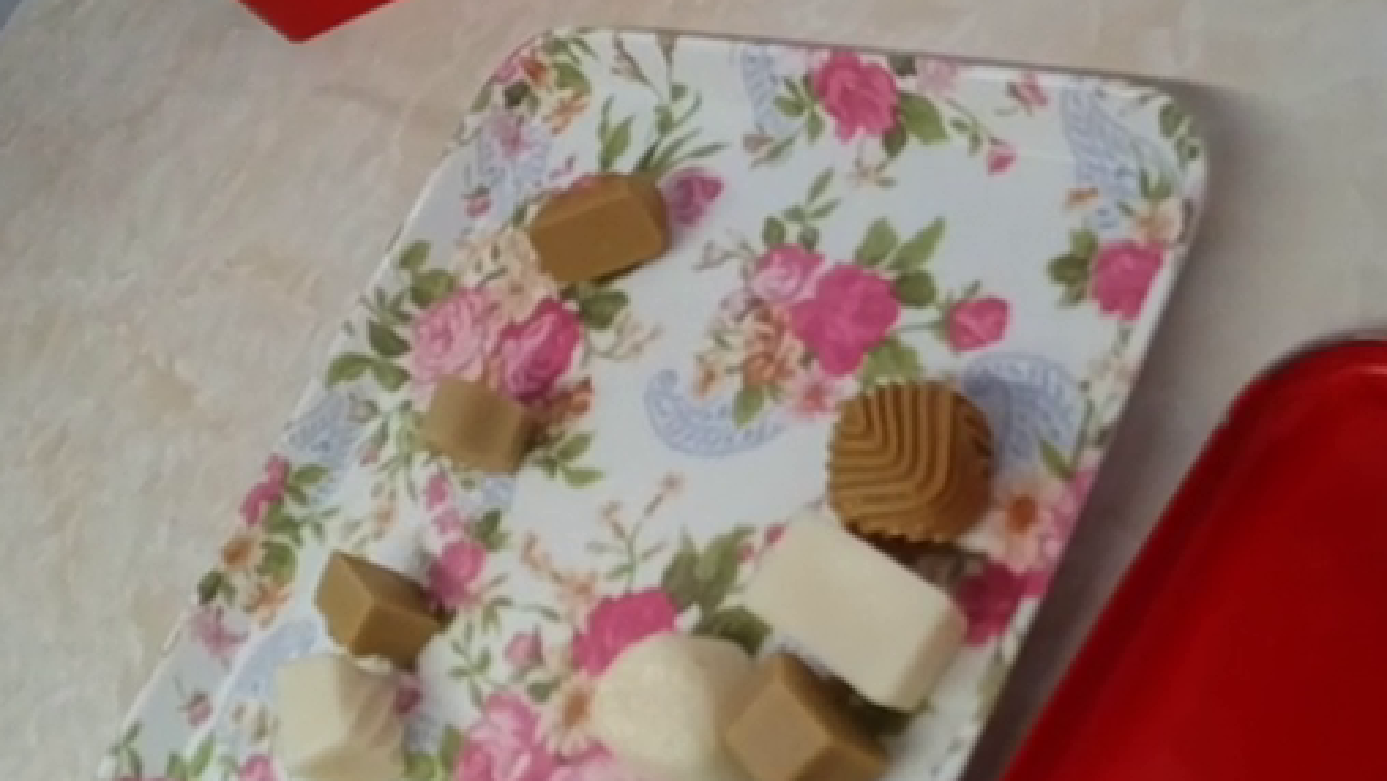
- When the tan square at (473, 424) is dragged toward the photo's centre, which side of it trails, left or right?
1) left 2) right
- 1
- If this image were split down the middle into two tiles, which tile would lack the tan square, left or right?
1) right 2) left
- 1
